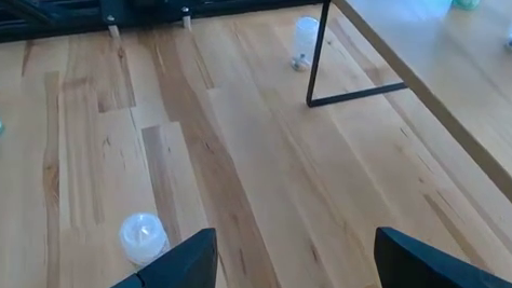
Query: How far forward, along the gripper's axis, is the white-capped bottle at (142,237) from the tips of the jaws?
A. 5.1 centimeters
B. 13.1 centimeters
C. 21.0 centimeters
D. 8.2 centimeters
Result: B. 13.1 centimeters
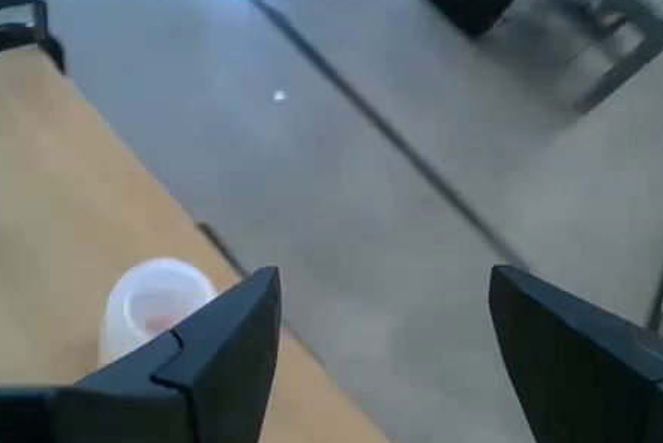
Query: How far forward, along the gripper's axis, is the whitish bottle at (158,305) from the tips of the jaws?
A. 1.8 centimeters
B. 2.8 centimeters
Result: B. 2.8 centimeters
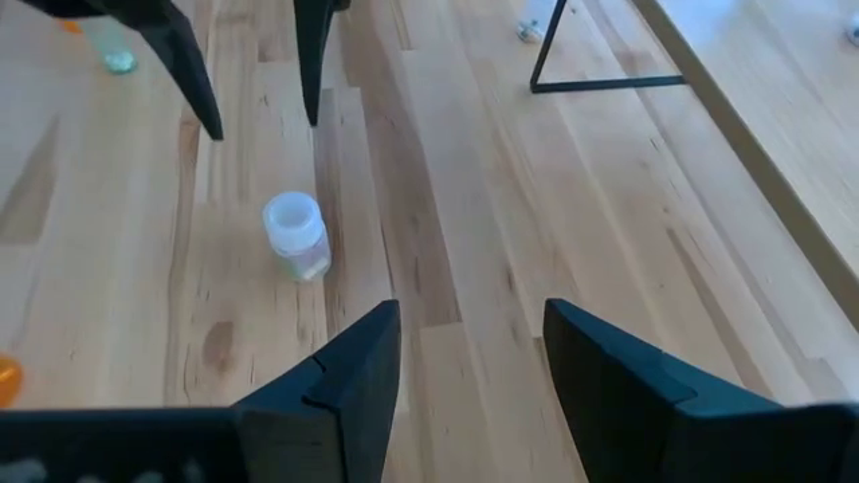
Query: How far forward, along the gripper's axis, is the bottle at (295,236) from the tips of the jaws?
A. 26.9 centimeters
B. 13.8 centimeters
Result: B. 13.8 centimeters
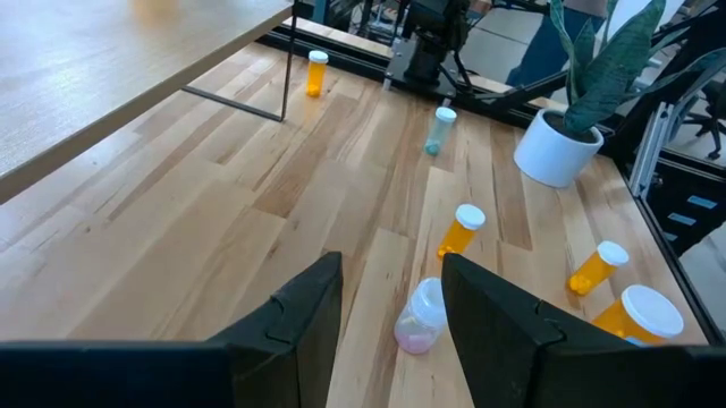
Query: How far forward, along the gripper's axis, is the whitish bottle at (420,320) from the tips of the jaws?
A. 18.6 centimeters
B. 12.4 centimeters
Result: B. 12.4 centimeters
